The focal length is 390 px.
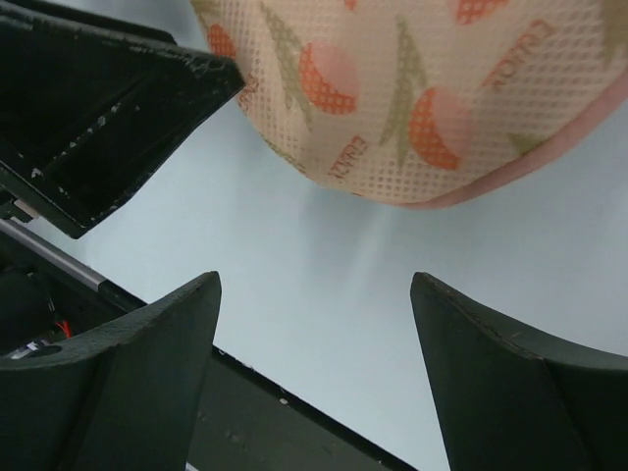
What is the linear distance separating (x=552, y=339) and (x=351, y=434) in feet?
0.643

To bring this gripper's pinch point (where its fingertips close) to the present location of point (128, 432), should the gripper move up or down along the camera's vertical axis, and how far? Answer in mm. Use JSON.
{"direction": "down", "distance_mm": 23}

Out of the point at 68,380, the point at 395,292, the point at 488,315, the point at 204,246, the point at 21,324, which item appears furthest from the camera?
the point at 21,324

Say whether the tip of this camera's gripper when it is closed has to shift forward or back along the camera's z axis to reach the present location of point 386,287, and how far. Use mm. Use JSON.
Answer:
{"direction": "forward", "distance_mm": 59}

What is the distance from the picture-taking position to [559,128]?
4.81 inches

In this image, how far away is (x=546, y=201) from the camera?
166mm

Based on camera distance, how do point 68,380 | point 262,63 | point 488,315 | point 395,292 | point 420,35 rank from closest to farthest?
point 68,380, point 488,315, point 420,35, point 262,63, point 395,292

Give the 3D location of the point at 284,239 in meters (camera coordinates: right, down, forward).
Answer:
(-0.020, 0.001, 0.226)

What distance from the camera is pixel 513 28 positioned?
0.388 feet

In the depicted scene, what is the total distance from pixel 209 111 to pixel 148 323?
9.4cm

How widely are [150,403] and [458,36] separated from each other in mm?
139

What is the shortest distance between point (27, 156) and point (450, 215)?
169 mm

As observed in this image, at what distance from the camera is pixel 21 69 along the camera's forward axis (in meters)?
0.115

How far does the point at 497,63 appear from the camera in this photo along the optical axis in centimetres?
12.2

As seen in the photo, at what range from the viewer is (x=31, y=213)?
0.457ft

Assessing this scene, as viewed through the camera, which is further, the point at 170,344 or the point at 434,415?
the point at 434,415

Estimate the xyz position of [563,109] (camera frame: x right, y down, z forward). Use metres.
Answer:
(0.077, -0.041, 0.120)

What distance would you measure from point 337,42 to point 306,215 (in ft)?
0.318

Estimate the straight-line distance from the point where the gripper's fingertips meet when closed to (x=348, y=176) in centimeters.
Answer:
4.5

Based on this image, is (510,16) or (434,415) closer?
(510,16)

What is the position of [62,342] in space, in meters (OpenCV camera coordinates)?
(-0.054, 0.022, 0.079)

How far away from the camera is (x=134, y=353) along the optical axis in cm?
8.1

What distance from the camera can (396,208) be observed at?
0.194 meters

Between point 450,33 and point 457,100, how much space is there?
2.1cm

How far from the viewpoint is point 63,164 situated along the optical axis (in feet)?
0.419

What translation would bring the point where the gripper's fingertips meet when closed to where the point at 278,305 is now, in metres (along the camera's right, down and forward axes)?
(-0.024, 0.026, 0.093)

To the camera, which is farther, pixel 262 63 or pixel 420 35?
pixel 262 63
